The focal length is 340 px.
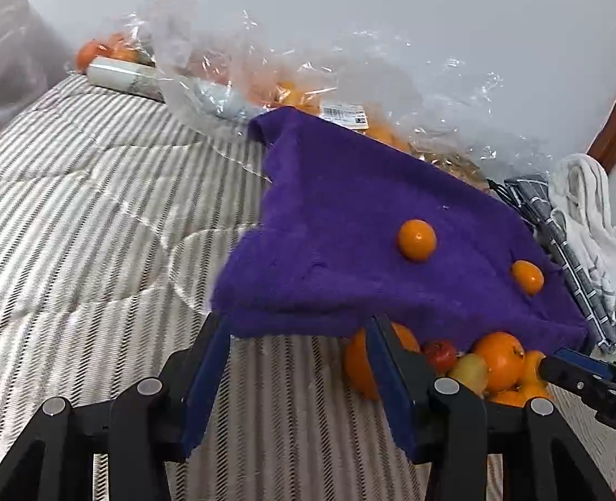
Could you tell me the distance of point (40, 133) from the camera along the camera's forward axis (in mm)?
191

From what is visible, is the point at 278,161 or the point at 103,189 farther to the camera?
the point at 278,161

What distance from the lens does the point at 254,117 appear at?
27.8cm

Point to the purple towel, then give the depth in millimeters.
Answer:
[358, 206], 285 millimeters

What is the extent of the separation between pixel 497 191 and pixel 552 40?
312 millimetres

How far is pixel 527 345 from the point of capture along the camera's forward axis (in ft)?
0.762

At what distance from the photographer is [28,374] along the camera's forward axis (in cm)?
9.7

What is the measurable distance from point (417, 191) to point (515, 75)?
341 mm

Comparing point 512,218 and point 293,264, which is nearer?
point 293,264

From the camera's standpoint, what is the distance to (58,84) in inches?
9.62

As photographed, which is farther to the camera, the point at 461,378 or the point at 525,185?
the point at 525,185

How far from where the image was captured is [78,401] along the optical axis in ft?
0.336

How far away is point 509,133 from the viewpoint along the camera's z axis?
39.4 centimetres

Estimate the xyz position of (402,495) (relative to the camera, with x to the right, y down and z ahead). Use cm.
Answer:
(4.7, 11.9, 12.8)

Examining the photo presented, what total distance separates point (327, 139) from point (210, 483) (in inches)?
11.37

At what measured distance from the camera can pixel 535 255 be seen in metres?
0.339

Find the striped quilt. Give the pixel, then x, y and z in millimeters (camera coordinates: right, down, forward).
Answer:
(46, 239), at (-142, -4, 143)

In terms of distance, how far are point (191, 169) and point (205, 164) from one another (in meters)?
0.015

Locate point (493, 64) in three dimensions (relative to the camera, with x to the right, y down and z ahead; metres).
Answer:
(0.304, -0.296, 0.424)
